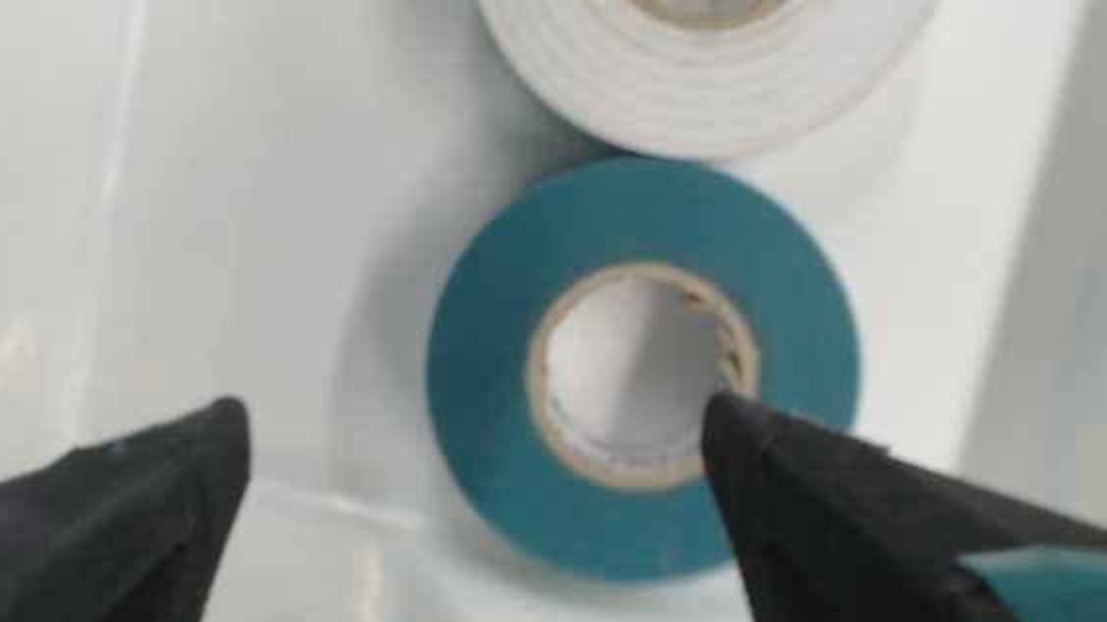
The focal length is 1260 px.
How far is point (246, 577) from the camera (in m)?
0.233
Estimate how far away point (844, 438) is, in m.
0.145
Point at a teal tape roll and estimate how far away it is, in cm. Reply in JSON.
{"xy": [656, 214], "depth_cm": 20.2}
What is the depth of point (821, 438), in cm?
14.3
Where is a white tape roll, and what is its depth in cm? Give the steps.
Pixel: (689, 40)
Edge pixels: (497, 40), (911, 40)
Size in the image = 911 - 497 = 414 px
Real size ≈ 6.4 cm
Depth = focal length · real size / size in the image = 1260 · 6.4 / 414 = 19.5 cm
